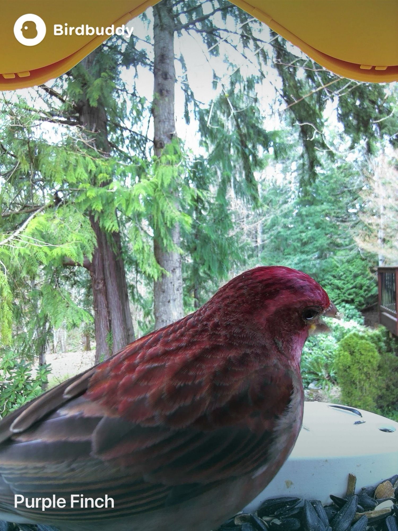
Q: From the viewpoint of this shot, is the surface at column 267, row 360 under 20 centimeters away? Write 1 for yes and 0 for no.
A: 1
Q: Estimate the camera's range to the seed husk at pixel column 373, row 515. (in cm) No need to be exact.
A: 12 centimeters
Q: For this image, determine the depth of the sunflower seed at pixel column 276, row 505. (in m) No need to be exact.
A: 0.12 meters
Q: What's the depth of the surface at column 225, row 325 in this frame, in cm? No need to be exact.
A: 10 centimeters
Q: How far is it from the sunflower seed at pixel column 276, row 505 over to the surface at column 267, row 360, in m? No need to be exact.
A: 0.05 meters
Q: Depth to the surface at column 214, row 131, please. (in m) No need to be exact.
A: 0.15 meters
